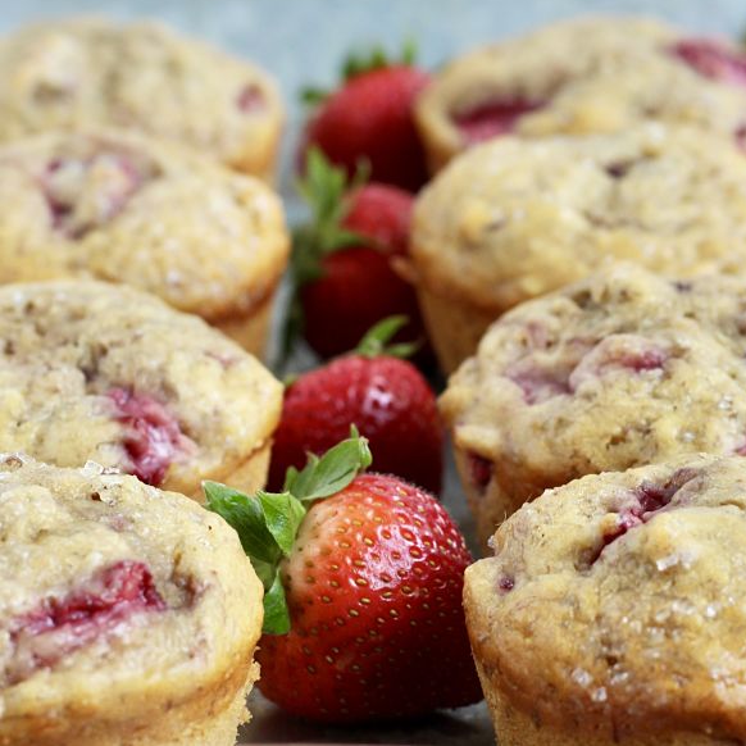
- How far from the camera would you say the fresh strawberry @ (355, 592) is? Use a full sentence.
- The z-distance from the camera to the fresh strawberry @ (355, 592) is 14.7 in.
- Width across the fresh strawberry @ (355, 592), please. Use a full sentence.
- A gripper closing on the fresh strawberry @ (355, 592) needs an opening of about 1.3 in.
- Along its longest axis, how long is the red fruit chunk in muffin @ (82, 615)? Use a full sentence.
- The estimated length of the red fruit chunk in muffin @ (82, 615) is 0.9 in.
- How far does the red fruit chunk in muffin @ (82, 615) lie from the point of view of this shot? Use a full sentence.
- The distance from the camera to the red fruit chunk in muffin @ (82, 615) is 13.5 in.
